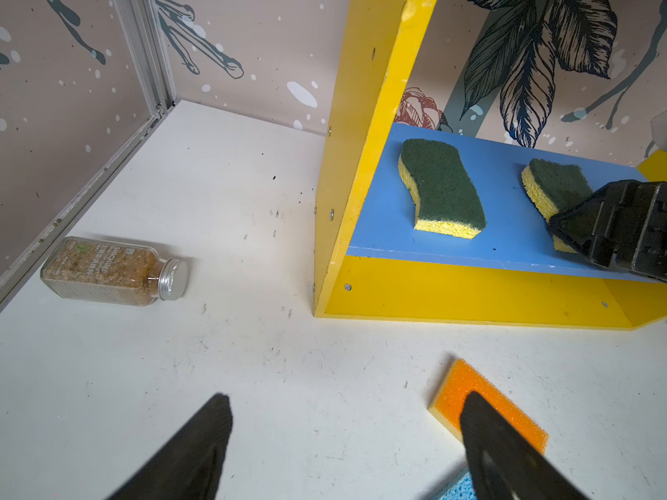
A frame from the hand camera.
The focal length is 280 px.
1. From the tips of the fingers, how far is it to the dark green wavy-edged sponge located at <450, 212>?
Straight-line range from the fingertips to the dark green wavy-edged sponge located at <450, 212>: 0.212 meters.
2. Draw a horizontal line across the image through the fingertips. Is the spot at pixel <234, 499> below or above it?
The spot at pixel <234, 499> appears below the fingertips in the image.
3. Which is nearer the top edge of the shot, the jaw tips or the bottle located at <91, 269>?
The bottle located at <91, 269> is closer to the top edge than the jaw tips.
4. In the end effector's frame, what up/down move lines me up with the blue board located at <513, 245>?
In the gripper's frame, the vertical correction needed to align with the blue board located at <513, 245> is 0.044 meters down.
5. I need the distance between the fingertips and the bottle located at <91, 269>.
The distance from the fingertips to the bottle is 0.309 meters.
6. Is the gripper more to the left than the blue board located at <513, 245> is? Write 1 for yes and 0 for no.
1
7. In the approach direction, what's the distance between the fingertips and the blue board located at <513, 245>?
The approach depth from the fingertips to the blue board located at <513, 245> is about 0.195 meters.
